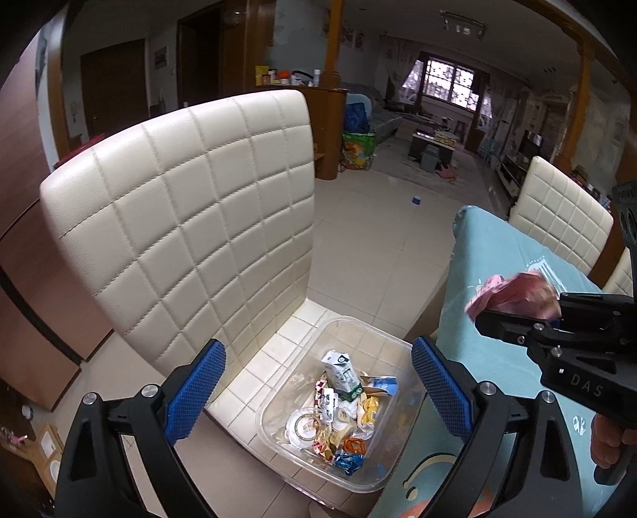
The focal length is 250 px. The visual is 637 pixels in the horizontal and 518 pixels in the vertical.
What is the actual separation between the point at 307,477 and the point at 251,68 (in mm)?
2691

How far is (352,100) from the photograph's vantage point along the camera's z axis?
2137 mm

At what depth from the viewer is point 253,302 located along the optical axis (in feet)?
1.413

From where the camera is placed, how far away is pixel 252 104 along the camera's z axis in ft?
0.864

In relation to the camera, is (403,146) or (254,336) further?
(403,146)

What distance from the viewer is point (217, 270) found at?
32.1 cm

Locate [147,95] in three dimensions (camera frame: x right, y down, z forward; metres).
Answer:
(-2.522, -2.583, 2.219)

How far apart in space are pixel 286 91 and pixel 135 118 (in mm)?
3772

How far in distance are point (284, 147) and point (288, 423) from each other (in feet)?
1.608

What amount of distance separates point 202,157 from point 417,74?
19.916 feet

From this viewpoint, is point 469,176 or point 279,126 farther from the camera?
point 469,176

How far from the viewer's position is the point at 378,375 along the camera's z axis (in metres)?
0.474

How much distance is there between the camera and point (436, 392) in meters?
0.077

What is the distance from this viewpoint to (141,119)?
2.360 meters

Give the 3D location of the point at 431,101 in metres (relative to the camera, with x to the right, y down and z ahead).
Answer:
(2.579, -3.866, 4.146)

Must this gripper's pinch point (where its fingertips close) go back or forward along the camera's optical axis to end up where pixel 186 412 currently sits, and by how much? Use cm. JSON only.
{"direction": "back", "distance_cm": 6.2}

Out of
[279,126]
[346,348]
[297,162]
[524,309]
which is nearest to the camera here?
[524,309]

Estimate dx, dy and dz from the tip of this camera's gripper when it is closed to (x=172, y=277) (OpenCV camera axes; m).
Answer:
(-0.172, -0.027, 0.120)

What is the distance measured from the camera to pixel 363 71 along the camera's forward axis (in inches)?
141.11

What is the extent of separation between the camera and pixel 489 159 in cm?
367.9

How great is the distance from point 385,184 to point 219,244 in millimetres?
2248

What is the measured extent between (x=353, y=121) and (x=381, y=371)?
251.4 centimetres

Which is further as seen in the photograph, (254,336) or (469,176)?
(469,176)

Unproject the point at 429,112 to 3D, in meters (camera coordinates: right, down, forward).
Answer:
(2.545, -3.641, 4.336)

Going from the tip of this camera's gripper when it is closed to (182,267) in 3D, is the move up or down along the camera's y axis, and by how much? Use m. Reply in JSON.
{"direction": "up", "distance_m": 0.039}

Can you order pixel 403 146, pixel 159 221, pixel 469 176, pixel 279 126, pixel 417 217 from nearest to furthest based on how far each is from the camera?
pixel 159 221 → pixel 279 126 → pixel 417 217 → pixel 469 176 → pixel 403 146

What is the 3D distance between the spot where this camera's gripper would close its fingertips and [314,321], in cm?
49.8
